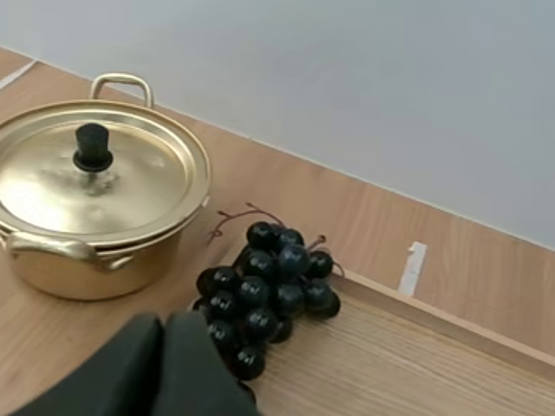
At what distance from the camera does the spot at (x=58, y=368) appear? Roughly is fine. I'd say 38 cm.
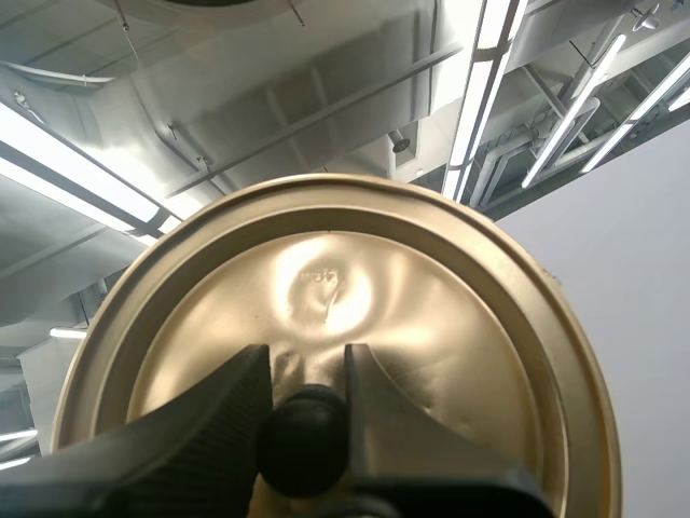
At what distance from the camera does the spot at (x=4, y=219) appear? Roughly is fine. I'd say 176 cm.
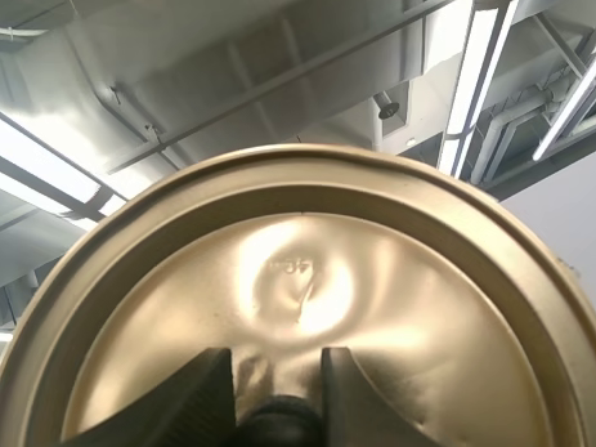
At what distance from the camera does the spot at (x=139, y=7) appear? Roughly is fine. I'd say 167 cm.
